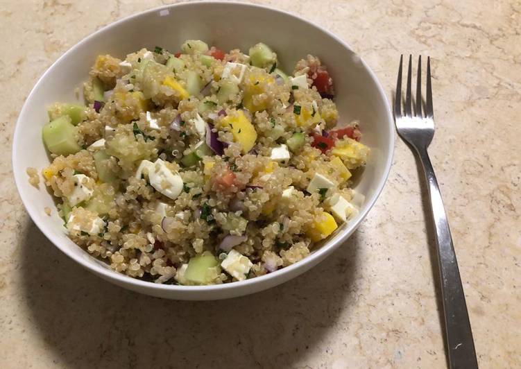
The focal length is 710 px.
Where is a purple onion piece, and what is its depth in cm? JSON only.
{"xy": [214, 141], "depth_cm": 40.9}
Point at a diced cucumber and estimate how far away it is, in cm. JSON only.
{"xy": [60, 136], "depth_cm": 42.7}
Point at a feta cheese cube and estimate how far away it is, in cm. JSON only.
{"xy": [80, 189], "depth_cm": 40.9}
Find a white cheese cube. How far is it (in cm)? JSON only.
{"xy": [165, 179], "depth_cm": 39.6}
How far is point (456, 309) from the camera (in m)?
0.42
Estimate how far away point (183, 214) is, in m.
0.39
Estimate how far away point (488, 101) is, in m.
0.52
